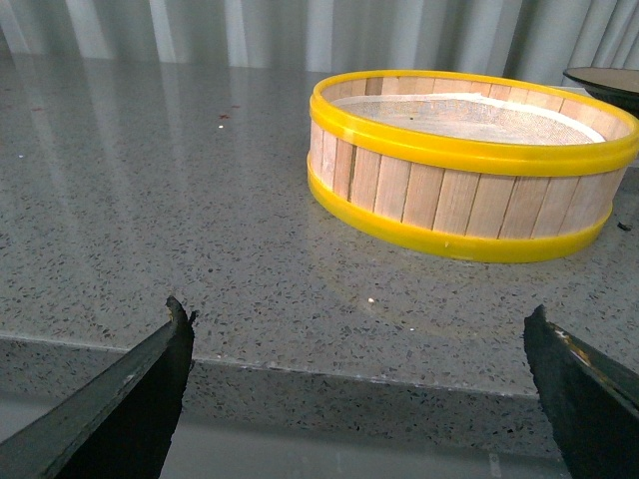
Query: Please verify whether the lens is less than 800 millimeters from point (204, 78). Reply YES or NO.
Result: YES
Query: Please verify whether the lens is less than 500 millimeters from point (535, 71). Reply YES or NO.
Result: NO
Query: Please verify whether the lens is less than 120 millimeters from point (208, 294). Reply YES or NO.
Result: NO
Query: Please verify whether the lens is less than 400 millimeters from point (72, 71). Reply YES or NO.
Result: NO
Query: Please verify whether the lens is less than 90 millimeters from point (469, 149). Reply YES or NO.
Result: NO
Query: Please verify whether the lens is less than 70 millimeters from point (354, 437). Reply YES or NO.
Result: NO
